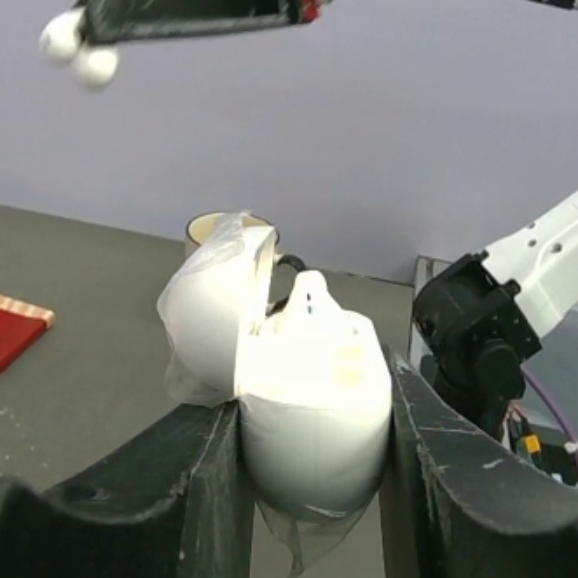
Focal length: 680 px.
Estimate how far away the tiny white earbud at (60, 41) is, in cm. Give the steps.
Real size ≈ 1.6 cm
Endpoints: (59, 61), (62, 14)
Apparent size = √((62 - 59)² + (61 - 14)²) = 47 px
Depth = focal length × real size / apparent size = 680 × 1.6 / 47 = 23.1 cm
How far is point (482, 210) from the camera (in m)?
0.794
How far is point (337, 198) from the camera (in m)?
0.813
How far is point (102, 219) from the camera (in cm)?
87.9
